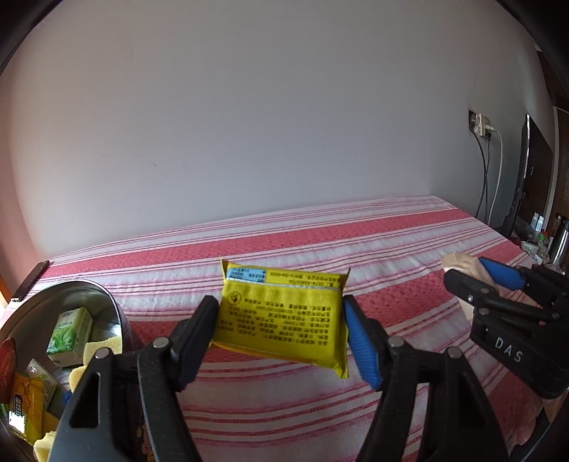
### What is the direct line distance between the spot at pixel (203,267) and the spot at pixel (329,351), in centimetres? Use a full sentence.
The spot at pixel (329,351) lies at a distance from the spot at pixel (203,267) of about 23.4cm.

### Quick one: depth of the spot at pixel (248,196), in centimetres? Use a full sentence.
The distance between the camera and the spot at pixel (248,196) comes out to 42.3cm.

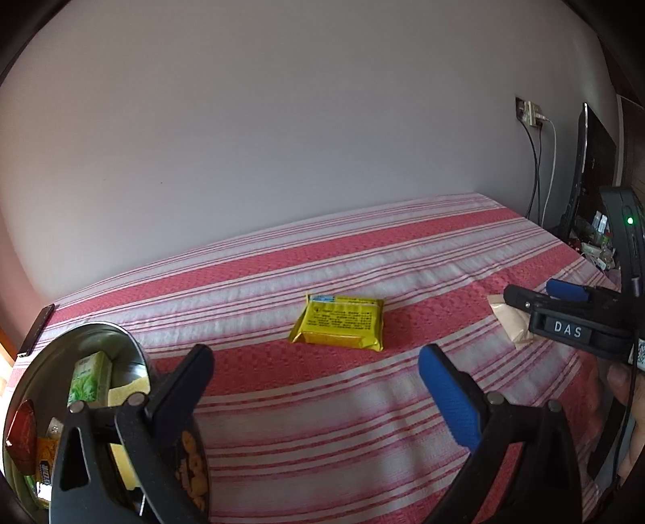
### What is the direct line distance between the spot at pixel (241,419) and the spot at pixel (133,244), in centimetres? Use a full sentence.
The spot at pixel (133,244) lies at a distance from the spot at pixel (241,419) of about 40.4cm.

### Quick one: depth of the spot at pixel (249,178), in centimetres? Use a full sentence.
The distance between the camera and the spot at pixel (249,178) comes out to 38.4cm.

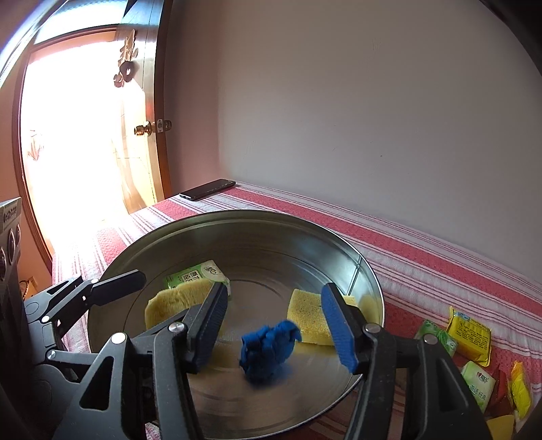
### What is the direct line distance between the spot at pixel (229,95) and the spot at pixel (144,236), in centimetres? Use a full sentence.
The spot at pixel (144,236) lies at a distance from the spot at pixel (229,95) of about 54.2cm.

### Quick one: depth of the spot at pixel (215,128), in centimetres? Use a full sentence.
The distance between the camera and the spot at pixel (215,128) comes out to 62.5cm.

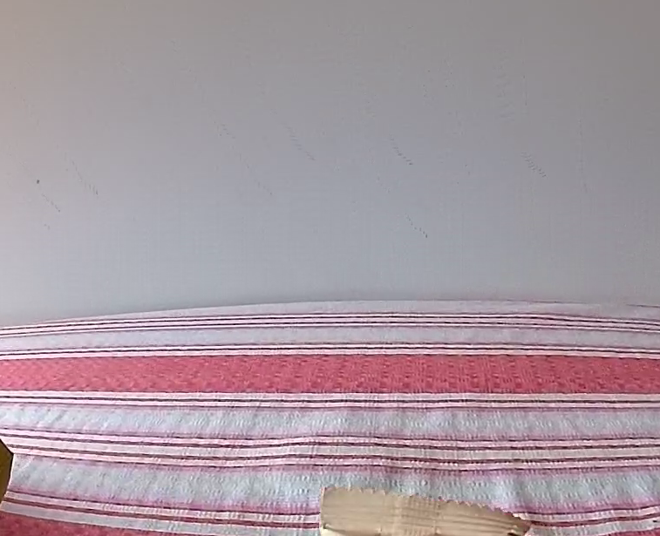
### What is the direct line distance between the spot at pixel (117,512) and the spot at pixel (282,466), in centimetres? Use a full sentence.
The spot at pixel (282,466) lies at a distance from the spot at pixel (117,512) of about 8.4cm.

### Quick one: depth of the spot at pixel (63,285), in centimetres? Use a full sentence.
The distance between the camera and the spot at pixel (63,285) comes out to 48.0cm.

